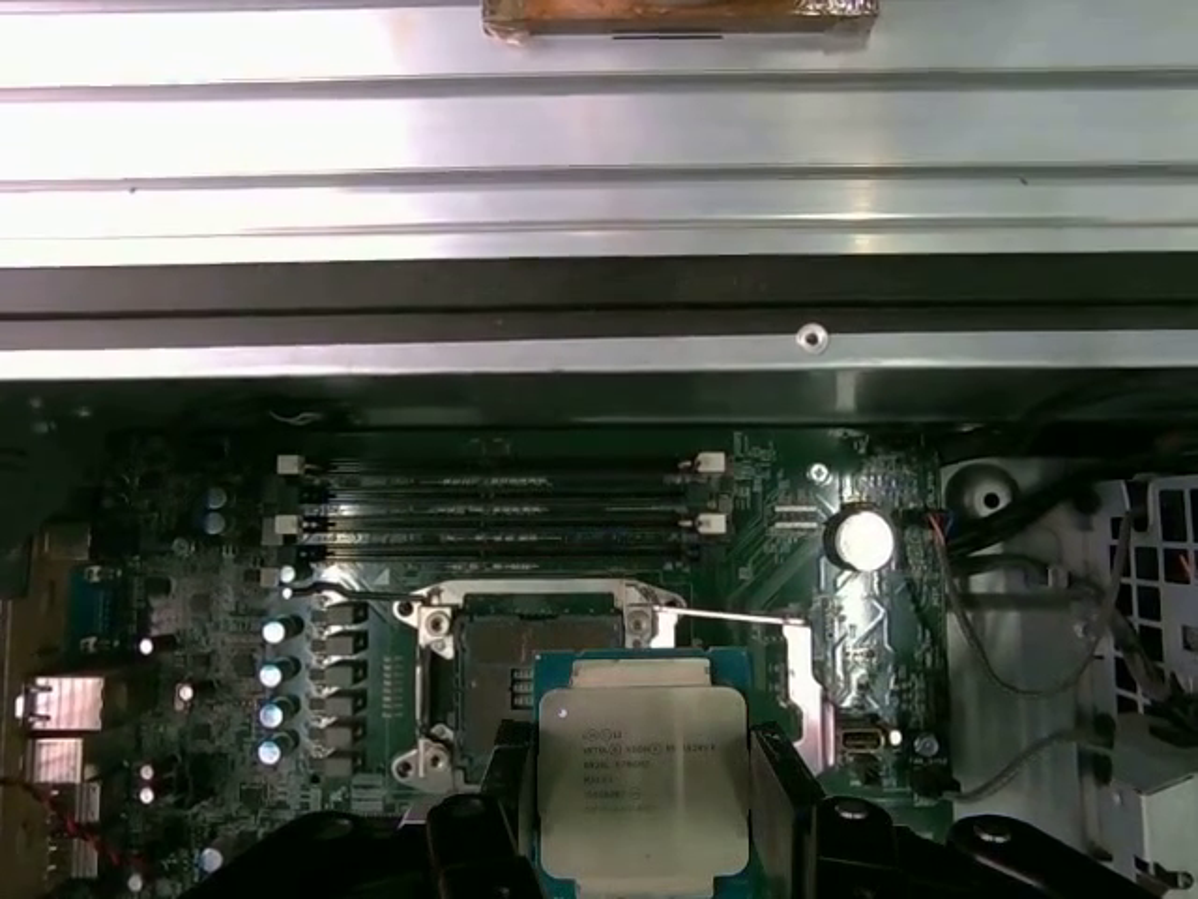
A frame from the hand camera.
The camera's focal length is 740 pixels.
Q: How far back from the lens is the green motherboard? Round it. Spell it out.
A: Twenty-six centimetres
